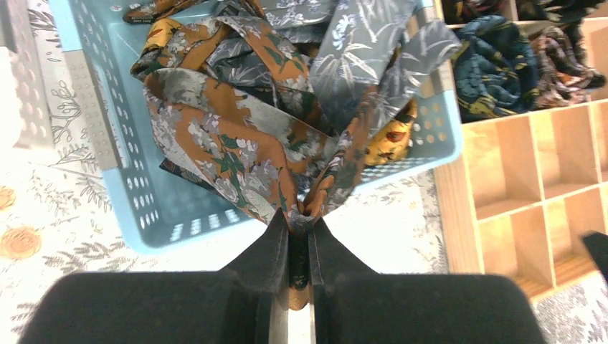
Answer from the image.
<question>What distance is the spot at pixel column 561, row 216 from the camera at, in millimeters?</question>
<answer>451 millimeters</answer>
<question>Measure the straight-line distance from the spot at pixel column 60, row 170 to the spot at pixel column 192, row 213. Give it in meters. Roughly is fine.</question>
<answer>0.12 meters</answer>
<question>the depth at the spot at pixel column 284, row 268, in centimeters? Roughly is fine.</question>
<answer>8 centimeters</answer>
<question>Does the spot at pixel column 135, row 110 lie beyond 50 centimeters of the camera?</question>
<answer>No</answer>
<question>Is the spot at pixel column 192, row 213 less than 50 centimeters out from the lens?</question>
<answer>Yes</answer>
